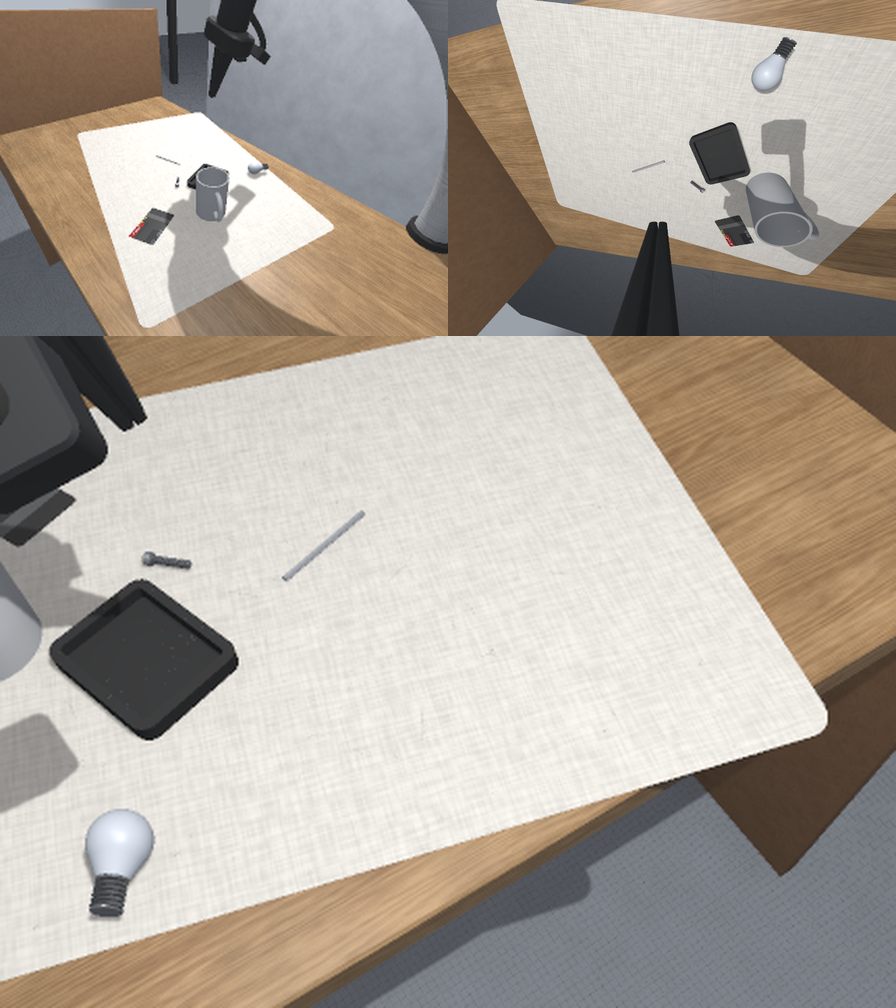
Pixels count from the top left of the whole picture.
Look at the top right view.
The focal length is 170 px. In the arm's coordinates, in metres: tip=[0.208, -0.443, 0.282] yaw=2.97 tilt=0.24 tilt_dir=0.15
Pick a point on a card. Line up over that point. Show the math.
Card: pixel (734, 231)
Where the gripper would land: (693, 133)
Error right in the image ≈ 0.100 m
Error up in the image ≈ -0.211 m
Image right, in the arm's axes = (cos(yaw), sin(yaw)) = (cos(2.97), sin(2.97)) = (-0.985, 0.171)
Image up, in the arm's axes = (-sin(yaw), cos(yaw)) = (-0.171, -0.985)
Move = error right * image right + error up * image up = 0.100 * (-0.985, 0.171) + (-0.211) * (-0.171, -0.985) = (-0.062, 0.225) m
Target = tip + move = (0.208, -0.443) + (-0.062, 0.225) = (0.146, -0.218) m
Distance to move = sqrt((-0.062)^2 + 0.225^2) = 0.233 m
Already lined up (within 0.02 m)? 0.233 >= 0.02, so no
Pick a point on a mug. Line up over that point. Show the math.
Mug: pixel (777, 200)
Where the gripper would land: (693, 133)
Error right in the image ≈ 0.124 m
Error up in the image ≈ -0.059 m
Image right, in the arm's axes = (cos(yaw), sin(yaw)) = (cos(2.97), sin(2.97)) = (-0.985, 0.171)
Image up, in the arm's axes = (-sin(yaw), cos(yaw)) = (-0.171, -0.985)
Move = error right * image right + error up * image up = 0.124 * (-0.985, 0.171) + (-0.059) * (-0.171, -0.985) = (-0.112, 0.079) m
Target = tip + move = (0.208, -0.443) + (-0.112, 0.079) = (0.096, -0.364) m
Distance to move = sqrt((-0.112)^2 + 0.079^2) = 0.137 m
Already lined up (within 0.02 m)? 0.137 >= 0.02, so no
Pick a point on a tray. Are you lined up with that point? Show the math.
Tray: pixel (719, 154)
Where the gripper would land: (693, 133)
Error right in the image ≈ 0.046 m
Error up in the image ≈ -0.032 m
Image right, in the arm's axes = (cos(yaw), sin(yaw)) = (cos(2.97), sin(2.97)) = (-0.985, 0.171)
Image up, in the arm's axes = (-sin(yaw), cos(yaw)) = (-0.171, -0.985)
Move = error right * image right + error up * image up = 0.046 * (-0.985, 0.171) + (-0.032) * (-0.171, -0.985) = (-0.040, 0.039) m
Target = tip + move = (0.208, -0.443) + (-0.040, 0.039) = (0.168, -0.404) m
Distance to move = sqrt((-0.040)^2 + 0.039^2) = 0.056 m
Lined up (within 0.02 m)? 0.056 >= 0.02, so no
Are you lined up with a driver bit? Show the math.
Driver bit: pixel (648, 166)
Where the gripper would land: (693, 133)
Error right in the image ≈ -0.084 m
Error up in the image ≈ -0.070 m
Image right, in the arm's axes = (cos(yaw), sin(yaw)) = (cos(2.97), sin(2.97)) = (-0.985, 0.171)
Image up, in the arm's axes = (-sin(yaw), cos(yaw)) = (-0.171, -0.985)
Move = error right * image right + error up * image up = -0.084 * (-0.985, 0.171) + (-0.070) * (-0.171, -0.985) = (0.095, 0.055) m
Target = tip + move = (0.208, -0.443) + (0.095, 0.055) = (0.303, -0.388) m
Distance to move = sqrt(0.095^2 + 0.055^2) = 0.110 m
Lined up (within 0.02 m)? 0.110 >= 0.02, so no
